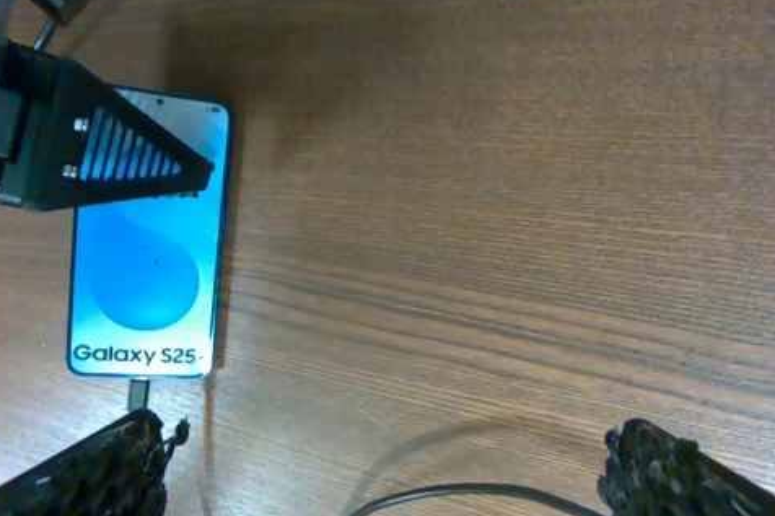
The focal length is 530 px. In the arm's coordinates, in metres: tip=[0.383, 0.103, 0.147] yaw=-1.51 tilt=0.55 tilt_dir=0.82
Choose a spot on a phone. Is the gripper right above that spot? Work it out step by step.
Phone: pixel (147, 241)
Spot straight below the gripper: (530, 315)
Gap right in the image ≈ -0.210 m
Gap up in the image ≈ 0.030 m
Image right, in the arm's axes = (cos(yaw), sin(yaw)) = (cos(-1.51), sin(-1.51)) = (0.061, -0.998)
Image up, in the arm's axes = (-sin(yaw), cos(yaw)) = (0.998, 0.061)
Move = gap right × image right + gap up × image up = -0.210 × (0.061, -0.998) + 0.030 × (0.998, 0.061) = (0.017, 0.211) m
New position = tip + move = (0.383, 0.103) + (0.017, 0.211) = (0.400, 0.314) m
Distance to move = √(0.017² + 0.211²) = 0.212 m
Lined up (within 0.02 m)? 0.212 ≥ 0.02, so no
